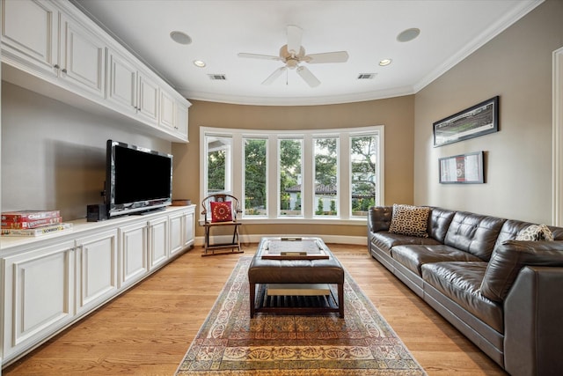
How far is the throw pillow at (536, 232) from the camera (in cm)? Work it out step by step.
Endpoints: (515, 236), (553, 236)
True size ≈ 29.3 cm
Size in the image = 553 - 515 = 38 px
Focal length ≈ 230 px
Distance from the camera = focal length × true size / size in the image = 230 × 29.3 / 38 = 177.3 cm
